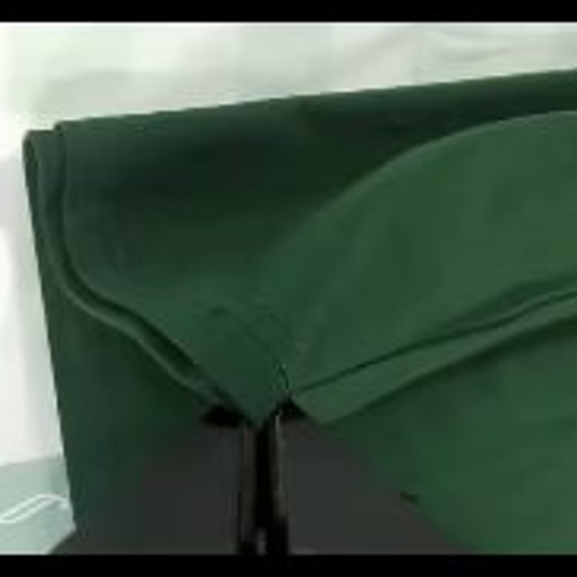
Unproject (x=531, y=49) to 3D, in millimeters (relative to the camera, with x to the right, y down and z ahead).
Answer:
(106, -105, 338)

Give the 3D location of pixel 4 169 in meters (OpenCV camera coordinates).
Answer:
(-0.089, -0.037, 0.237)

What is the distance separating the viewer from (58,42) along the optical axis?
23.7cm

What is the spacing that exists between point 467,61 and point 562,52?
2.23 inches

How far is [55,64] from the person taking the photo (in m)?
0.238

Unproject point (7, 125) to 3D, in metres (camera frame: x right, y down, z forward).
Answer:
(-0.087, -0.051, 0.235)

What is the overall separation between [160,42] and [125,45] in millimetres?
12

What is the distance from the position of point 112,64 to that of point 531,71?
19.1cm

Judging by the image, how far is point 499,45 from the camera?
329 mm

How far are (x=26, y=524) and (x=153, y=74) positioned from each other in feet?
0.536

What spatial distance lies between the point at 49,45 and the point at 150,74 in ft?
0.111

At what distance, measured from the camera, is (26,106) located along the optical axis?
0.776ft

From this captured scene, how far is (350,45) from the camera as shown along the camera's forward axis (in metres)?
0.291

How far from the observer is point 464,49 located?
319 mm

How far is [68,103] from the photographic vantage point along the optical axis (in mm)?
242

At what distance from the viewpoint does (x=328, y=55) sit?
0.942ft

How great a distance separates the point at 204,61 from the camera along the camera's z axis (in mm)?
263
